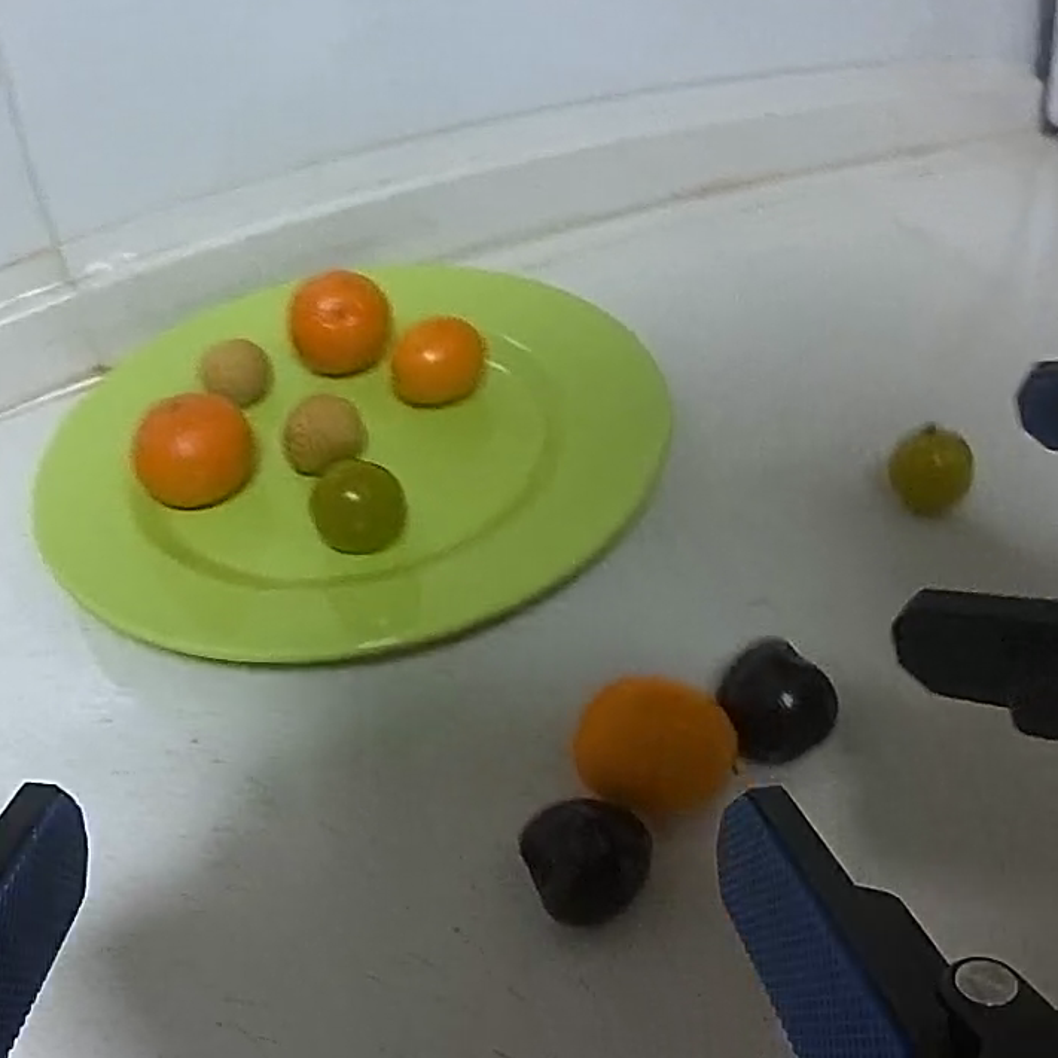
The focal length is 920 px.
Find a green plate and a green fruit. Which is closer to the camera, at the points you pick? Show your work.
Green plate: at (524, 476), depth ~ 29.4 cm
Green fruit: at (357, 503), depth ~ 26.5 cm
Depths: 26.5 < 29.4
Closer to the camera: green fruit
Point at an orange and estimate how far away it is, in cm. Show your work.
Pixel: (655, 746)
Opposite edges: (631, 808), (680, 682)
Size in pixels = sqrt((680 - 631)**2 + (808 - 682)**2) = 135 px
Actual size ~ 3.0 cm
Depth = focal length * actual size / size in pixels = 920 * 3.0 / 135 = 20.4 cm
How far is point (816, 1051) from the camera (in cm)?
7.7
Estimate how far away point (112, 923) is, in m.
0.201
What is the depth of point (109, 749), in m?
0.241
